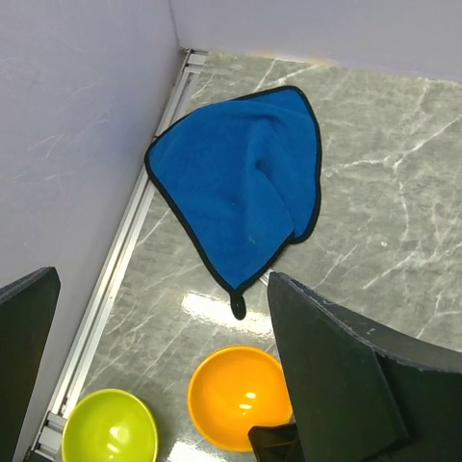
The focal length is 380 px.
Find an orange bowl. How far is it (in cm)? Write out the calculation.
Location: (237, 394)
Endpoints: (208, 357), (260, 424)
Size in pixels = √((260 - 208)² + (424 - 357)²) = 85 px
Real size ≈ 9.1 cm
Distance = focal length · real size / size in pixels = 380 · 9.1 / 85 = 40.7 cm
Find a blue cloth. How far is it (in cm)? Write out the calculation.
Location: (234, 167)
Endpoints: (187, 233), (321, 150)
Size in pixels = √((321 - 187)² + (233 - 150)²) = 158 px
Real size ≈ 22.5 cm
Distance = focal length · real size / size in pixels = 380 · 22.5 / 158 = 54.1 cm
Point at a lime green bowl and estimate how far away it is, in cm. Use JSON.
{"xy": [111, 423], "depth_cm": 45.3}
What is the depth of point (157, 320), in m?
0.51
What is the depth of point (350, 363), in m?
0.08
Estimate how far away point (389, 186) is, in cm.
50.9
